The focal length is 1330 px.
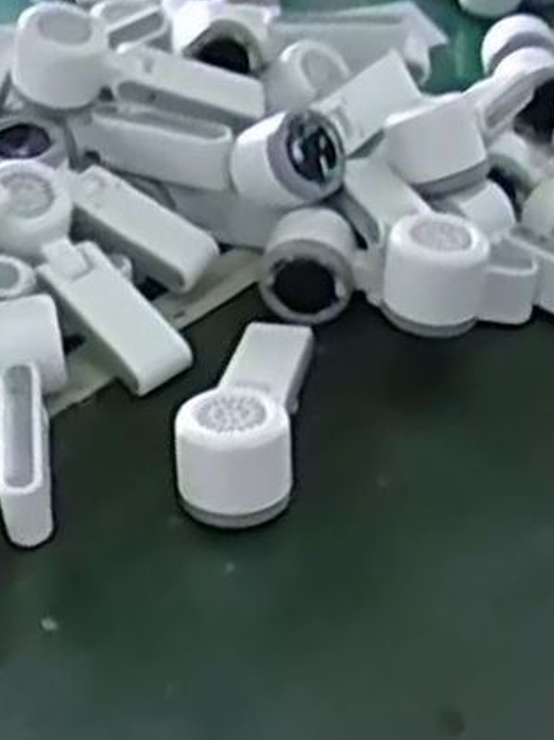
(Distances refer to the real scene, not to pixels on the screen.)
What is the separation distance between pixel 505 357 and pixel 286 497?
206 mm

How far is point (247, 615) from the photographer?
63.7cm

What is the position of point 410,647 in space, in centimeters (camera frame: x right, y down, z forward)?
(6.1, 12.6, 60.9)

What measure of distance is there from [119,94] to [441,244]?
255 mm

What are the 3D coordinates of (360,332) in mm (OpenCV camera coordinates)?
(51, -23, 810)

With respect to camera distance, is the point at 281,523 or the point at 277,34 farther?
the point at 277,34

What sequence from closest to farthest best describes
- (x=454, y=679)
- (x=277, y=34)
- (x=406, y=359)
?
1. (x=454, y=679)
2. (x=406, y=359)
3. (x=277, y=34)

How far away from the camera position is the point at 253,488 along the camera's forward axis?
67.8 cm

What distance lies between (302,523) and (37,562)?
137 millimetres

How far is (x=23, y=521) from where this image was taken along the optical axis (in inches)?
26.85

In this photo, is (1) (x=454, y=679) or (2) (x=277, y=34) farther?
(2) (x=277, y=34)

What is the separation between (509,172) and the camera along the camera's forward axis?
2.896 ft

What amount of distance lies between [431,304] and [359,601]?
0.674ft

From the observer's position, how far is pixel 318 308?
32.36 inches

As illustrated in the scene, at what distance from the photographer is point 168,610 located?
2.121 ft

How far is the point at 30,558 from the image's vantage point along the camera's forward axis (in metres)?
0.679

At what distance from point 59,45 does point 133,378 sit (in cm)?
23.6

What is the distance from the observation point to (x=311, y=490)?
0.707 metres

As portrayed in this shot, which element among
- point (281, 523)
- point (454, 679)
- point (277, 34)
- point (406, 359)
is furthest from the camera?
point (277, 34)

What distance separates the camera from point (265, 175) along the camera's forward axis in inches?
33.68

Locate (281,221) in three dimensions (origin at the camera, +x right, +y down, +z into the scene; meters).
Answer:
(0.003, -0.095, 0.851)

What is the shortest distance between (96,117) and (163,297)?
0.450 ft
